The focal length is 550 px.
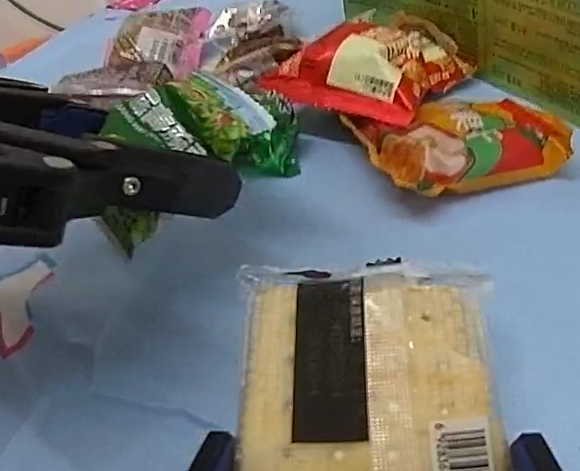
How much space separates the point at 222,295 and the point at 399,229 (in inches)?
2.83

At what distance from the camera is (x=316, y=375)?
0.399 feet

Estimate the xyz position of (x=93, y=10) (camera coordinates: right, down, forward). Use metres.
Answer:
(-0.315, -0.357, 0.777)

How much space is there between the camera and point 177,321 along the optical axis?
197 millimetres

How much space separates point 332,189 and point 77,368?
0.129m

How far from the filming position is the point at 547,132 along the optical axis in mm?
221

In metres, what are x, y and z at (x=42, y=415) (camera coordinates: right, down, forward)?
(-0.092, 0.061, 0.178)

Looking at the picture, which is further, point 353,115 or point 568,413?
point 353,115

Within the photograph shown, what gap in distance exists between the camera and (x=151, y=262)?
8.90 inches

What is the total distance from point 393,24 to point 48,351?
0.260 metres

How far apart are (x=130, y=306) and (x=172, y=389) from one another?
48mm

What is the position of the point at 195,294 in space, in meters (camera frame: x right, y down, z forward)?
(-0.036, 0.022, 0.206)

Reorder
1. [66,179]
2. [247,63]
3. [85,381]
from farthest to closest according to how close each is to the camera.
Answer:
1. [247,63]
2. [85,381]
3. [66,179]

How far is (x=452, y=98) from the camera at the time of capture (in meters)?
0.281

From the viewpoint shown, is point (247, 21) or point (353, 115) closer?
point (353, 115)

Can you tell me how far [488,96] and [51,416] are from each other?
0.850 feet

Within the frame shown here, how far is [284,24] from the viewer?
1.059 ft

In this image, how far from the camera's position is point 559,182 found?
0.709ft

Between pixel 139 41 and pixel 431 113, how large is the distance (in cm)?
22.0

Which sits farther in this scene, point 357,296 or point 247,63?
point 247,63

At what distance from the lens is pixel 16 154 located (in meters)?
0.114

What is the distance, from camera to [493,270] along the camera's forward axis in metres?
0.186

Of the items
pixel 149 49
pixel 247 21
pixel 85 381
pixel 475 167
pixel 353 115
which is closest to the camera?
pixel 85 381
